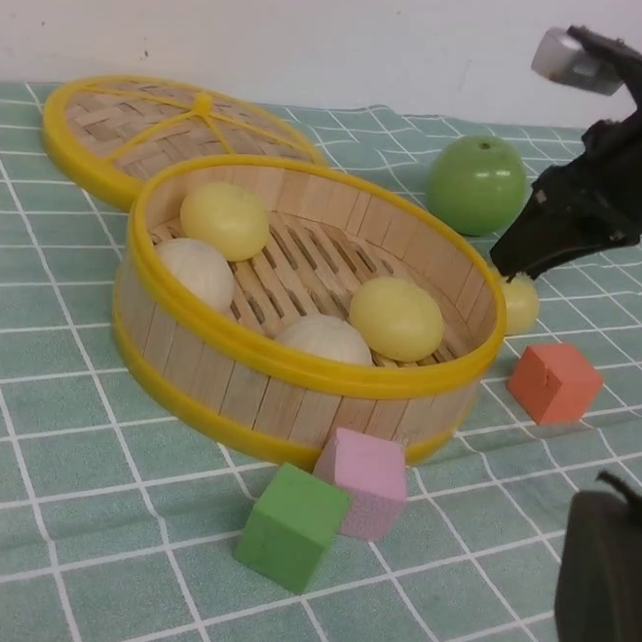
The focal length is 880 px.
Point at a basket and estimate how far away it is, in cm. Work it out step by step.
Pixel: (265, 396)
Endpoints: (125, 257), (480, 375)
Apparent span = √((480 − 125)² + (375 − 257)²) = 374 px
Actual span ≈ 19.1 cm
Distance = focal length × actual span / apparent span = 880 × 19.1 / 374 = 44.9 cm
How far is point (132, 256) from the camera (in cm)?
44.8
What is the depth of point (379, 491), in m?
0.390
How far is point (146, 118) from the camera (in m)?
0.648
